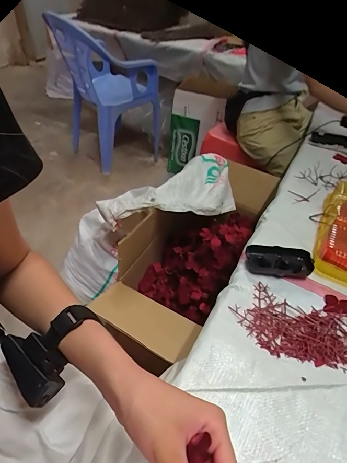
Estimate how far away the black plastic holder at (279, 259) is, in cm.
51.9
